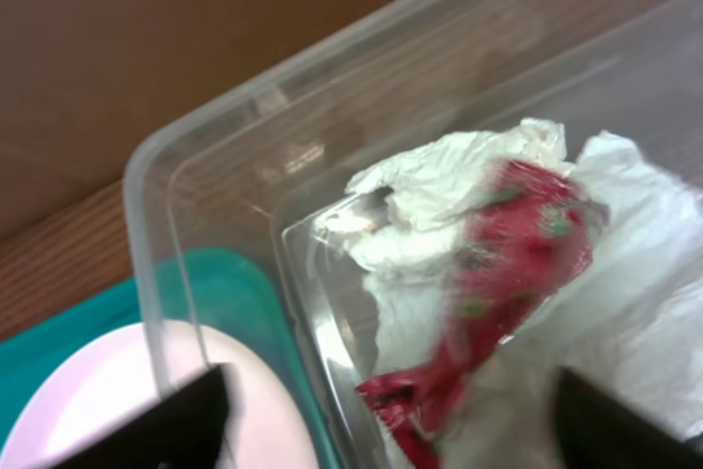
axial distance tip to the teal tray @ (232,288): 12.1 centimetres.
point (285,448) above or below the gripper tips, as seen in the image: Below.
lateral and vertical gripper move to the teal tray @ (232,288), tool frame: 8.5 centimetres to the left, then 5.0 centimetres down.
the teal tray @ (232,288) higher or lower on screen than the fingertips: Higher.
